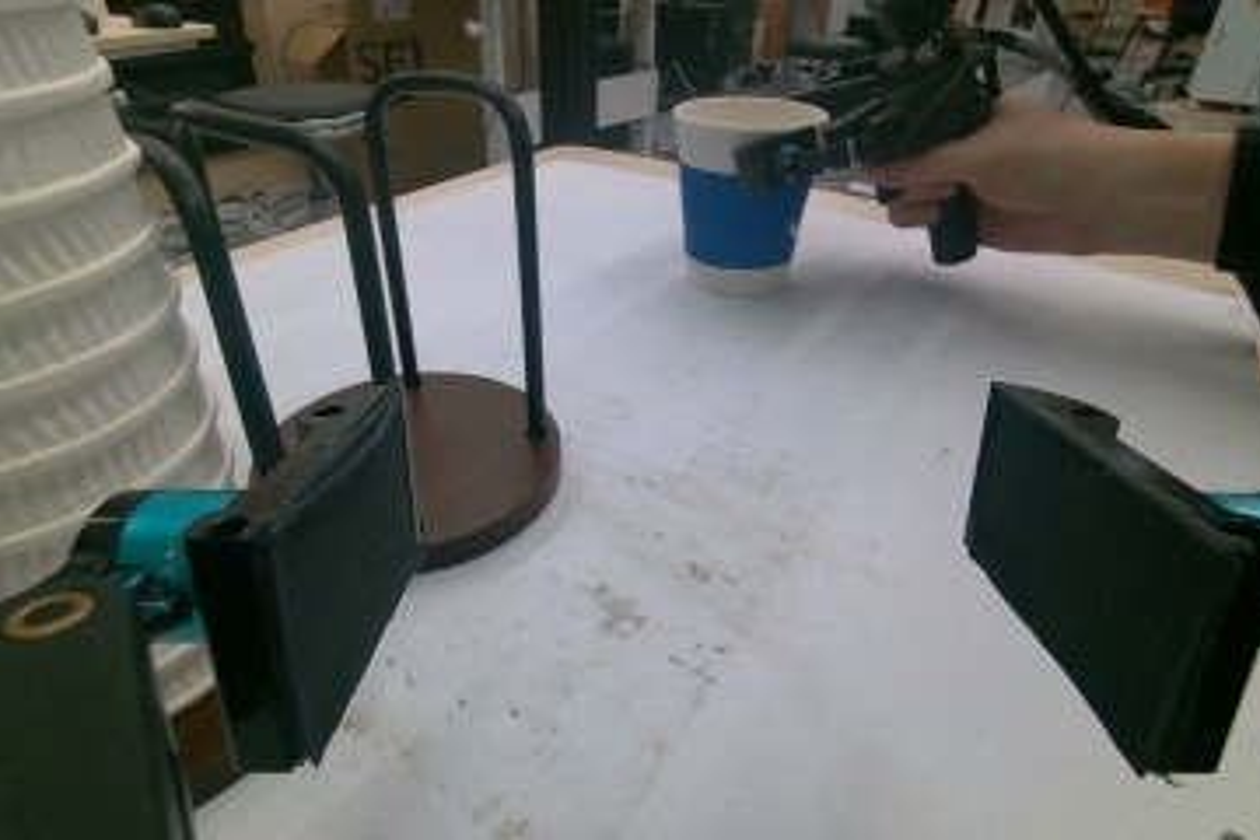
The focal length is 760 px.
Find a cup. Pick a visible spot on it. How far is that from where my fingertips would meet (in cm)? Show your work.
Where the fingertips would meet: at (691, 469), depth ≈ 11.4 cm
Cup: at (743, 225), depth ≈ 39.3 cm
Forward = object depth - fingertip depth = 39.3 - 11.4 = 27.9 cm
Right of the fingertips ≈ 5.1 cm
Down from the fingertips ≈ -10.8 cm
Straight-line distance = sqrt(forward^2 + right^2 + down^2) = sqrt(27.9^2 + 5.1^2 + (-10.8)^2) = 30.3 cm
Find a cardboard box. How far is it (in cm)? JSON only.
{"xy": [439, 145], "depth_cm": 253.1}
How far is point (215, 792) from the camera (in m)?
0.175
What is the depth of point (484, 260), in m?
0.456
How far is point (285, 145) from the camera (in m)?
0.171
